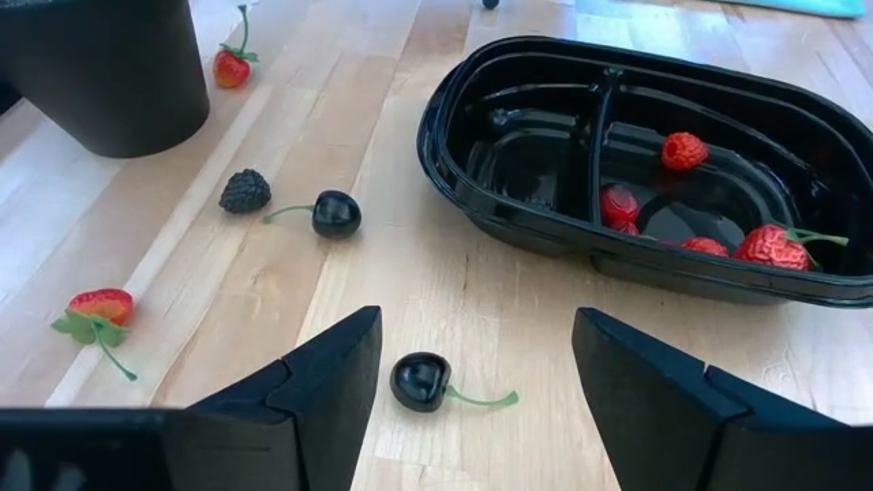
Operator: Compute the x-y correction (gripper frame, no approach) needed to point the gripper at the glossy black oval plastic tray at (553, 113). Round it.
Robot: 6 centimeters to the right; 4 centimeters up
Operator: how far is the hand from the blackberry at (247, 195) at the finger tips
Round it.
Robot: 18 centimeters
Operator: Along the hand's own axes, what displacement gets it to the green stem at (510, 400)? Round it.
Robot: 2 centimeters to the right; 7 centimeters down; 6 centimeters forward
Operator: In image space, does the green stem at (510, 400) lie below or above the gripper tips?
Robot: below
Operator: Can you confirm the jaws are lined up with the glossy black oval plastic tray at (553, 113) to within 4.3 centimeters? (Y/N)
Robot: N
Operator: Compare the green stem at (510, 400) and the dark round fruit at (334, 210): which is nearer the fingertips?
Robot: the green stem
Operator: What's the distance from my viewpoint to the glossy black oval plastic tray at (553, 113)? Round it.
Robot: 30 centimeters
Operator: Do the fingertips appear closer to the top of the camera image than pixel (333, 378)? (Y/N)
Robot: Y
